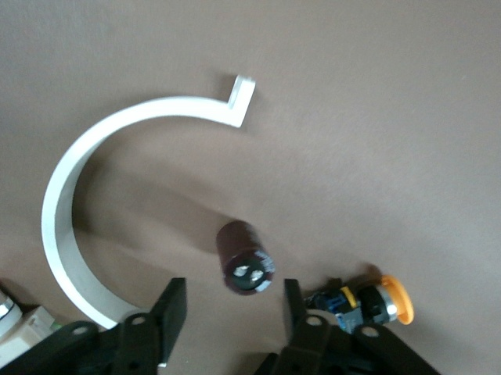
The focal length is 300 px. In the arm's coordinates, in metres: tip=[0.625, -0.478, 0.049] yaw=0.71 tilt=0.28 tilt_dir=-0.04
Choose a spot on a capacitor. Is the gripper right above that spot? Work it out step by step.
Capacitor: at (245, 257)
Spot straight below the gripper: (232, 297)
Error right in the image ≈ 0.008 m
Error up in the image ≈ 0.025 m
Image right, in the arm's axes = (cos(yaw), sin(yaw)) = (cos(0.71), sin(0.71)) = (0.758, 0.652)
Image up, in the arm's axes = (-sin(yaw), cos(yaw)) = (-0.652, 0.758)
Move = error right · image right + error up · image up = 0.008 · (0.758, 0.652) + 0.025 · (-0.652, 0.758) = (-0.010, 0.024) m
Target = tip + move = (0.625, -0.478) + (-0.010, 0.024) = (0.615, -0.454) m
Distance to move = √((-0.010)² + 0.024²) = 0.026 m
Lined up (within 0.02 m)? 0.026 ≥ 0.02, so no
